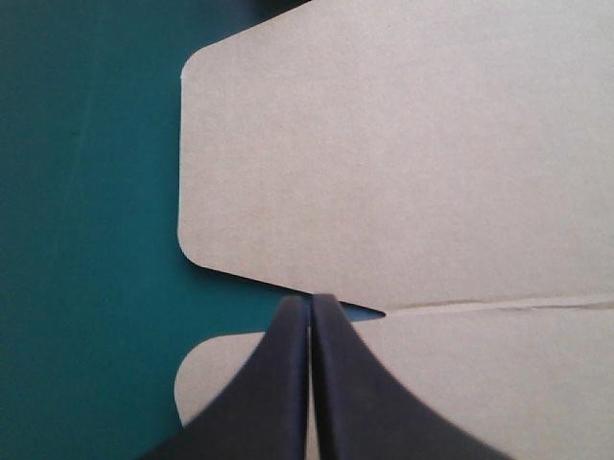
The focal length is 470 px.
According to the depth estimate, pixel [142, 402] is 205 mm from the camera.
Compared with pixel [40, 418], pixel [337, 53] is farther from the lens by 40 mm.
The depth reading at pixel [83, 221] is 241 mm.
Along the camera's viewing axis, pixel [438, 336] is 193 mm out.
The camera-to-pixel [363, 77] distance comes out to 243 mm.
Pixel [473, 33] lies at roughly 241 mm from the camera.
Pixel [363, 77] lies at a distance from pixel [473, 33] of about 59 mm.
